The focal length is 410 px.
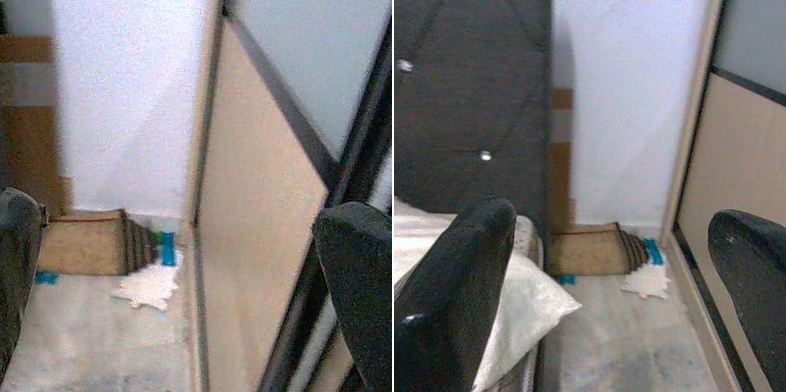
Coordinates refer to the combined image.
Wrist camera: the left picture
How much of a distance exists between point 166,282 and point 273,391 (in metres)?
0.73

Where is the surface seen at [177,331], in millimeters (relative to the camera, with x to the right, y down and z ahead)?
(-47, 325, 1002)

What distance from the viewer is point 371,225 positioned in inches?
3.43

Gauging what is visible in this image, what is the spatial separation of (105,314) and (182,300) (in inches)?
7.83

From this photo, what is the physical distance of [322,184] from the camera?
0.33 m

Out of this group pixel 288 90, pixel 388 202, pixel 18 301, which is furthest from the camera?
pixel 288 90

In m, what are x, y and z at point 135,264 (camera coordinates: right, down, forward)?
(-0.166, 0.188, 1.123)

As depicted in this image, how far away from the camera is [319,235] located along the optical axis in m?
0.11

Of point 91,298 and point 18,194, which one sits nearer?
point 18,194

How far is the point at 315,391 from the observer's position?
0.35 metres

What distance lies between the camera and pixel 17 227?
3.02 inches

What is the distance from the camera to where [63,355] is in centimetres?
90.7

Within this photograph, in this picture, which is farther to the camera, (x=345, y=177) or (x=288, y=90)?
(x=288, y=90)

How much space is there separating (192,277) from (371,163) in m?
0.82

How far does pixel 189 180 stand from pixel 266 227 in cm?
71.3

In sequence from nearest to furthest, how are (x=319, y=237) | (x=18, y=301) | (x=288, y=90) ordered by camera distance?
(x=18, y=301)
(x=319, y=237)
(x=288, y=90)

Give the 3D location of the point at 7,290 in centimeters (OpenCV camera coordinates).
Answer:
(-3.4, 1.7, 7.2)

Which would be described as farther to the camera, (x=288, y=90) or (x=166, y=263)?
(x=166, y=263)

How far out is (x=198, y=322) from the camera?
0.92 meters

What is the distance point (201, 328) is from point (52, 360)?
13.31 inches

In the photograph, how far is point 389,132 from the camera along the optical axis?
0.783 ft

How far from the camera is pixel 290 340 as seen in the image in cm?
35.8

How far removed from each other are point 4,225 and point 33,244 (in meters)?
0.02
